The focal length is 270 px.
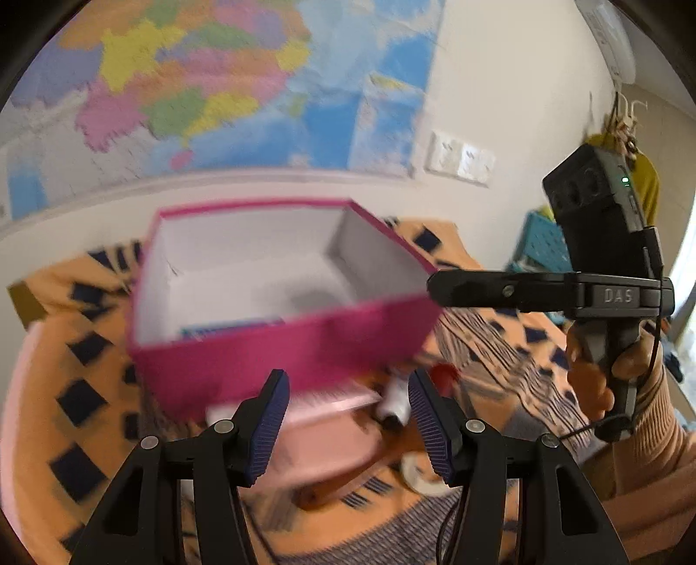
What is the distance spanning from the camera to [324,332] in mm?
196

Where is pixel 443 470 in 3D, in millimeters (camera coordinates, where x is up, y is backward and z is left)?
(-52, -69, -29)

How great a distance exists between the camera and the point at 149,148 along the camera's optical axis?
0.24 meters

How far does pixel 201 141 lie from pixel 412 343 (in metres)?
0.39

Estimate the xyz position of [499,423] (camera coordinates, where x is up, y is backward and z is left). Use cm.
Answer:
(-13.3, -24.8, -17.0)

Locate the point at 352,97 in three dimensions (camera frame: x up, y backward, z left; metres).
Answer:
(0.334, -0.333, -0.005)

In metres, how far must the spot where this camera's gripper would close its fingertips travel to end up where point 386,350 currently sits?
0.14

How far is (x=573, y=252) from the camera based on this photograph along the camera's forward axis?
14.4 centimetres

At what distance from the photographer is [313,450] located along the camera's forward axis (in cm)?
18.8

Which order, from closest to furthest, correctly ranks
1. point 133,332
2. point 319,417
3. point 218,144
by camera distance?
point 133,332
point 319,417
point 218,144

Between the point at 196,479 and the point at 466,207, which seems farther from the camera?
the point at 466,207

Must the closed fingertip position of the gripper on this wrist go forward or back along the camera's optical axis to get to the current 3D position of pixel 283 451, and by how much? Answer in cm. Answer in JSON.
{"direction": "forward", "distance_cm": 4.7}

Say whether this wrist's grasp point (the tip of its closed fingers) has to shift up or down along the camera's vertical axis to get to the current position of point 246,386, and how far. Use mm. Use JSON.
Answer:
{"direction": "down", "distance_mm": 29}

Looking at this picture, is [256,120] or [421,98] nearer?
[256,120]

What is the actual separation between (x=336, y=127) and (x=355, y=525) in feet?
1.63

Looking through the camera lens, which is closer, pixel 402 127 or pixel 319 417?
pixel 319 417

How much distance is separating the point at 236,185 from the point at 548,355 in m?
0.56

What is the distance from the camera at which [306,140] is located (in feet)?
1.16

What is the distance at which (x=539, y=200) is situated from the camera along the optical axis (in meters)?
0.76

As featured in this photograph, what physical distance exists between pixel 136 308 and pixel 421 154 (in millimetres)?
524

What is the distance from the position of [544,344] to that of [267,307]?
0.44 meters

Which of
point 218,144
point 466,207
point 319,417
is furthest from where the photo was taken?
point 466,207

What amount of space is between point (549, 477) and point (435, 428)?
0.142ft

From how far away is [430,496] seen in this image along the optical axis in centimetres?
18.1

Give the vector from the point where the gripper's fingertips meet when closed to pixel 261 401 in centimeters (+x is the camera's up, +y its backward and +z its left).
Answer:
(0.0, 4.0, 3.2)

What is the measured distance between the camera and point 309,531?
146 mm

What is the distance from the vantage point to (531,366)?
31.4 cm
